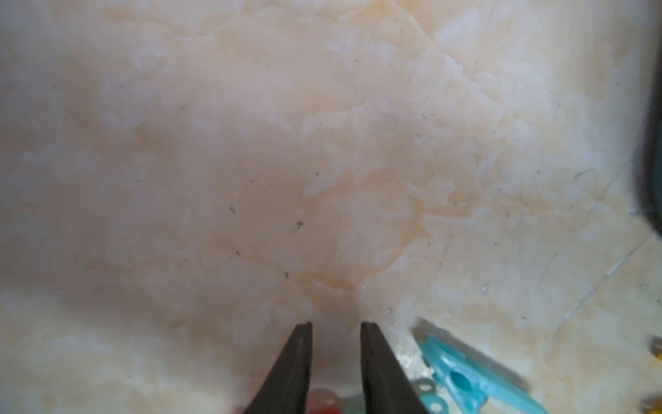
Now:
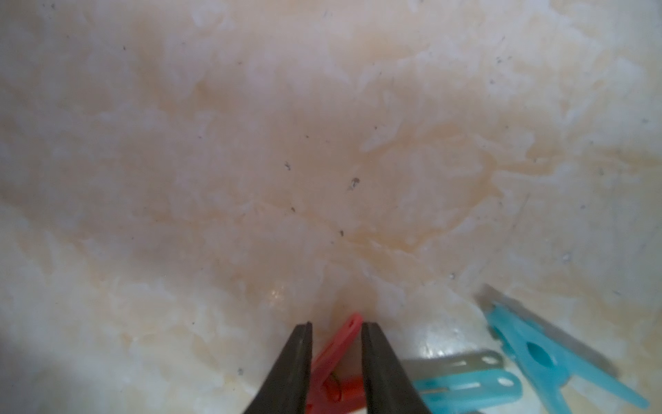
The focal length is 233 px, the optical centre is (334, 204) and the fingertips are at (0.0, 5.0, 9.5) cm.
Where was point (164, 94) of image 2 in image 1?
[99, 135]
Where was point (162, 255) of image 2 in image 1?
[94, 305]
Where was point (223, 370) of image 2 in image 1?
out of view
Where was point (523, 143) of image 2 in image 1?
[446, 189]
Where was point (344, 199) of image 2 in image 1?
[288, 242]
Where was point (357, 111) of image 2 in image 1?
[300, 158]
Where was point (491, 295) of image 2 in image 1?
[424, 326]
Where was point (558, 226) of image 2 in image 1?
[476, 262]
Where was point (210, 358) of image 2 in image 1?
[149, 412]
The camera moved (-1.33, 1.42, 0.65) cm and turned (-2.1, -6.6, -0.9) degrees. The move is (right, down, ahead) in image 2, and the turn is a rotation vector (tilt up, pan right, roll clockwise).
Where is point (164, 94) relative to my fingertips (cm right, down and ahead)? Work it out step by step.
Same point in image 1: (99, 135)
Lens distortion: small
Without the rotation = (99, 135) rotated by (2.1, 6.6, 0.9) degrees = (147, 130)
Disparity in y = 130 - 94 = 36 px
Pixels from centre = 130 - 204 = -74 px
Depth = (focal length · move down - pixels from centre · move ahead) / disparity = (233 · 1.42 - (-74) · 0.65) / 36 = (330.86 - (-48.1)) / 36 = 378.96 / 36 = 10.5 cm
Right of the camera ≈ -7.7 cm
Down from the camera ≈ -4.7 cm
From the fingertips = (right, down, depth) - fingertips = (-7.7, -4.7, 10.5) - (0.0, 5.0, 9.5) = (-7.7, -9.7, 1.0) cm
Between the fingers? no
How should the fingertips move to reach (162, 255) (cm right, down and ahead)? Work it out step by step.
Same point in image 1: (94, 305)
Lens distortion: small
Without the rotation = (94, 305) rotated by (2.1, 6.6, 0.9) degrees = (145, 282)
Disparity in y = 282 - 255 = 27 px
Pixels from centre = 282 - 204 = 78 px
Depth = (focal length · move down - pixels from centre · move ahead) / disparity = (233 · 1.42 - 78 · 0.65) / 27 = (330.86 - 50.7) / 27 = 280.16 / 27 = 10.4 cm
Right of the camera = (x - centre x) · depth / focal length = (162 - 334) · 10.4 / 233 = -7.7 cm
Down from the camera = (y - centre y) · depth / focal length = (255 - 204) · 10.4 / 233 = 2.3 cm
From the fingertips = (right, down, depth) - fingertips = (-7.7, 2.3, 10.4) - (0.0, 5.0, 9.5) = (-7.7, -2.7, 0.9) cm
Between the fingers? no
